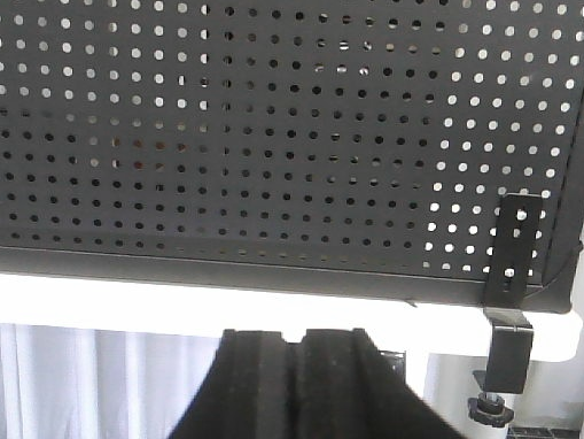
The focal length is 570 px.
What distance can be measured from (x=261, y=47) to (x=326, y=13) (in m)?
0.051

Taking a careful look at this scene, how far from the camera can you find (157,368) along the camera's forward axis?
4.152 feet

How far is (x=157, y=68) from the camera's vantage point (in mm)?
407

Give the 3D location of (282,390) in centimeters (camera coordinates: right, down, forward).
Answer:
(-0.1, 2.7, 9.1)

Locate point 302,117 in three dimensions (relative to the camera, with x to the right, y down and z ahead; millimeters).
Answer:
(7, -75, 415)

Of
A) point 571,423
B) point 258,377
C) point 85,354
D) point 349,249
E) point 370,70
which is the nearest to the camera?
point 258,377

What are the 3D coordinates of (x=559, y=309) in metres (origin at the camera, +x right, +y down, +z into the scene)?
(0.212, 0.072, 0.453)

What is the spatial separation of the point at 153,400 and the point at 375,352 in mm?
1282

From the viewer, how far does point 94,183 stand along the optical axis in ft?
1.448

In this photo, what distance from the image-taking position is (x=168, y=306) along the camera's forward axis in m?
0.444

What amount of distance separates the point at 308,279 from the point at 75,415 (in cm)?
111.0

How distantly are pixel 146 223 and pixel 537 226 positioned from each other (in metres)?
0.300

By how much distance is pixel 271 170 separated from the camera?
429 mm

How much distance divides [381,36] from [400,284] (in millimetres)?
191

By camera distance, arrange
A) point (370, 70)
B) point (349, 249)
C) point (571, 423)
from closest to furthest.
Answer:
point (370, 70) < point (349, 249) < point (571, 423)

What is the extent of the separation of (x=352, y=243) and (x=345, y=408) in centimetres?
36.2

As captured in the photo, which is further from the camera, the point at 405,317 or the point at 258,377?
the point at 405,317

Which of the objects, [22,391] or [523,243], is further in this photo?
[22,391]

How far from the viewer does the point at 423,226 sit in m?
0.438

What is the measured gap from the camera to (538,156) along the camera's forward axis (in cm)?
41.5

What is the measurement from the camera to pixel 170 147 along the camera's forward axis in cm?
42.6

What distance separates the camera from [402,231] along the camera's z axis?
0.441 meters

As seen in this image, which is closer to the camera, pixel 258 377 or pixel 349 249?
pixel 258 377
